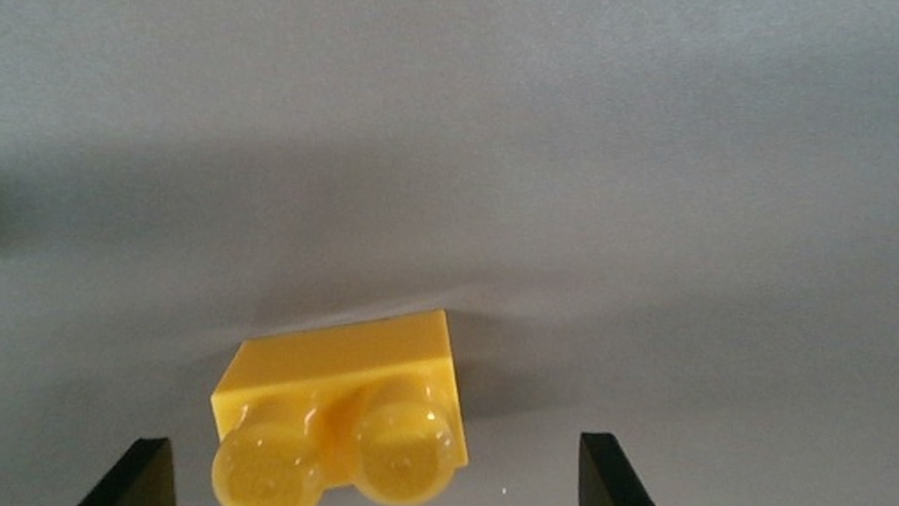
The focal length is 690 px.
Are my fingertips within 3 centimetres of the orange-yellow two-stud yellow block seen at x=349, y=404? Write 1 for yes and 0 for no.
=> 1
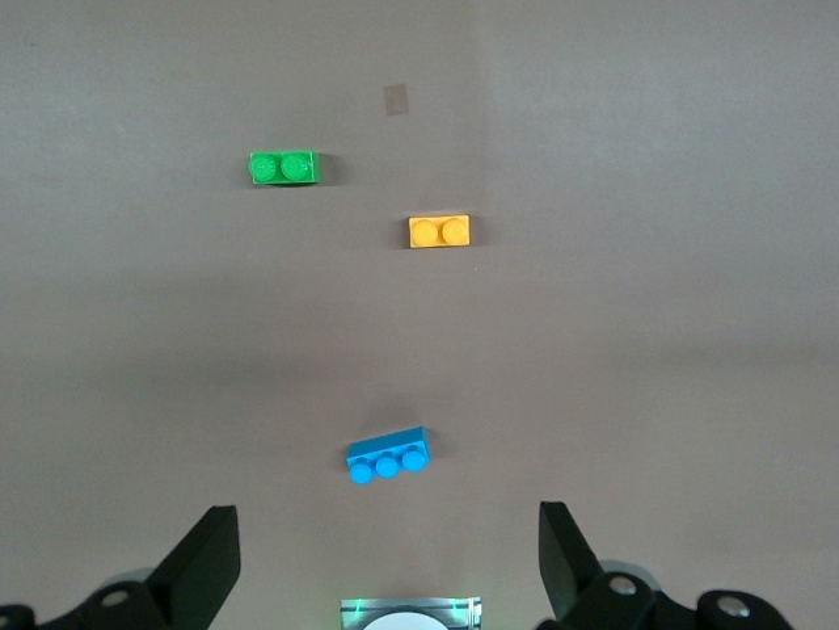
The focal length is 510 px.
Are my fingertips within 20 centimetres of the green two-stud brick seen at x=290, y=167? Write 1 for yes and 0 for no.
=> 0
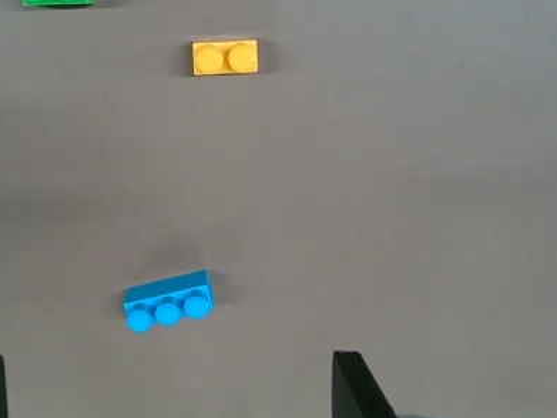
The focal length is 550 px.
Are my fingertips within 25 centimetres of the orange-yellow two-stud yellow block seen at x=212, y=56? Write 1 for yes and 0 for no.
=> 0
